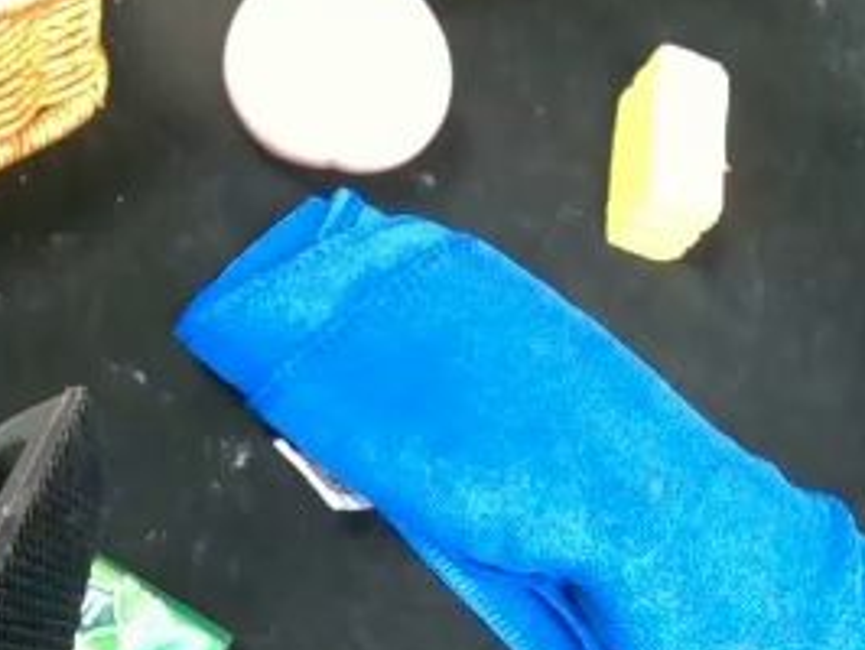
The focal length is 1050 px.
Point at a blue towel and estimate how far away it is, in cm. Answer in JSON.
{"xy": [681, 583], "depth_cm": 25.9}
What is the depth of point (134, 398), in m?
0.295
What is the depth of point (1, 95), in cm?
28.8
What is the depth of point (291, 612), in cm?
28.4
